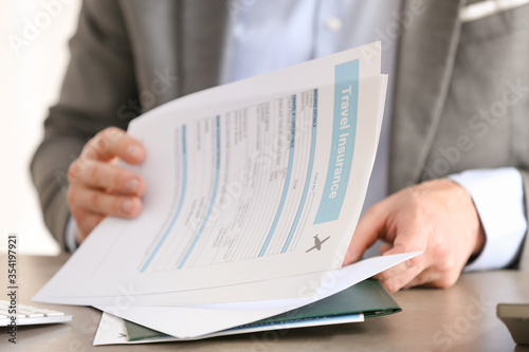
(1) Which is at less depth: point [230, 191] or the green folder?
Solution: Between the green folder and point [230, 191], the nearer to the camera turns out to be the green folder.
(2) Along the viewing direction, how far away is the document @ [240, 195]?
Solution: The depth at the document @ [240, 195] is 69.8 cm.
(3) Estimate how far from the lens point [441, 274] is.
Solution: The distance between the camera and point [441, 274] comes out to 73.9 cm.
(4) Find the depth of point [513, 191].
Solution: Judging by eye, point [513, 191] is 90.2 cm from the camera.
(5) Find the depth of point [215, 174].
Solution: Relative to the camera, point [215, 174] sits at a depth of 74.7 cm.
(6) What's the distance between the document @ [240, 195] and the green folder @ [321, 309]?
Solution: The distance separating the document @ [240, 195] and the green folder @ [321, 309] is roughly 14.8 cm.
(7) In three-dimensional space, how far apart are point [230, 191] and point [513, 191]?
Solution: The segment joining point [230, 191] and point [513, 191] has a length of 35.8 cm.
